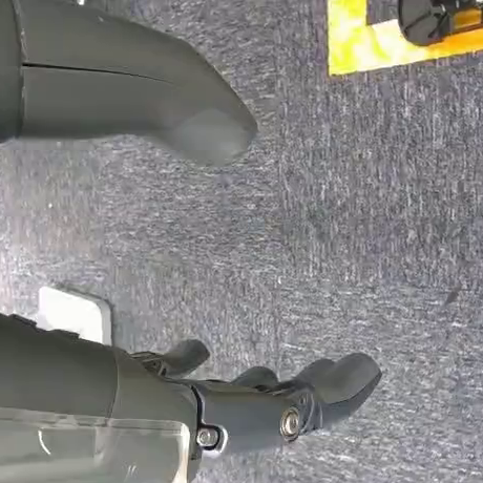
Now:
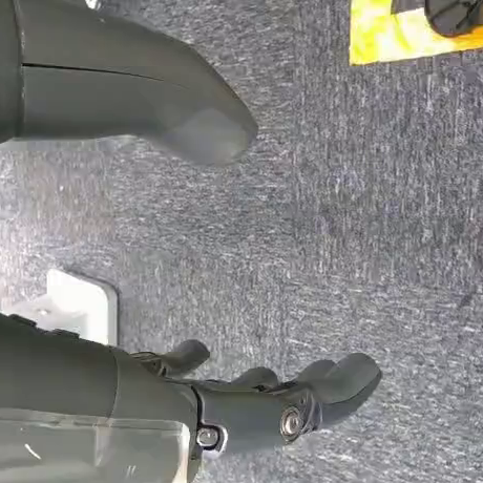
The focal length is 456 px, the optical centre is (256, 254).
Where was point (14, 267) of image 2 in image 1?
[4, 287]
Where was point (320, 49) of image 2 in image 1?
[301, 61]
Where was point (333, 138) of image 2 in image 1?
[317, 146]
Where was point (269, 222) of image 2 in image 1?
[258, 230]
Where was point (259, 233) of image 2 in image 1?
[249, 241]
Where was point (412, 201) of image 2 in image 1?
[395, 203]
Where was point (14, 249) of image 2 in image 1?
[4, 269]
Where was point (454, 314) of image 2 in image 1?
[441, 311]
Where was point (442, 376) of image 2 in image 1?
[433, 371]
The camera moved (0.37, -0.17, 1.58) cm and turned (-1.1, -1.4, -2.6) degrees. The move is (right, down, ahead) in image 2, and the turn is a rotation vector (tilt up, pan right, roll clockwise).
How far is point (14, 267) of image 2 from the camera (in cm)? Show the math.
Same point in image 1: (4, 287)
Lens distortion: small
Corrected for the turn = (4, 287) rotated by (1.1, 1.4, 2.6) degrees = (18, 267)
Parallax in x = 18 − 14 = 4 px, too small to triangulate
Depth by eye ≈ 124.7 cm
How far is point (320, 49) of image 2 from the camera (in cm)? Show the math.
Same point in image 1: (301, 61)
Lens distortion: small
Corrected for the turn = (301, 61) rotated by (1.1, 1.4, 2.6) degrees = (322, 53)
Parallax in y = 53 − 49 = 4 px, too small to triangulate
Depth by eye ≈ 62.8 cm
